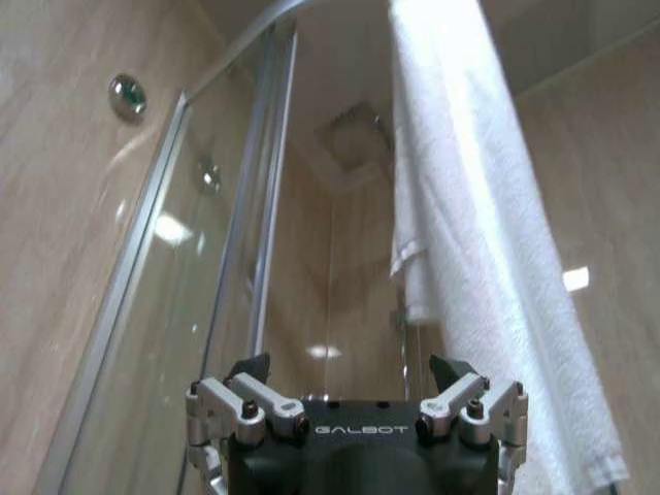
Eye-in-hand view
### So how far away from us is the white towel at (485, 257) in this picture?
The depth is 15.7 in.

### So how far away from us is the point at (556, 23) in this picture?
The depth is 43.2 in.

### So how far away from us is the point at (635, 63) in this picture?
The depth is 42.8 in.

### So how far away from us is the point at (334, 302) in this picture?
The depth is 57.2 in.

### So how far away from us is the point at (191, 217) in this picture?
The depth is 31.6 in.

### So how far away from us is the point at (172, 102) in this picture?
The depth is 39.7 in.

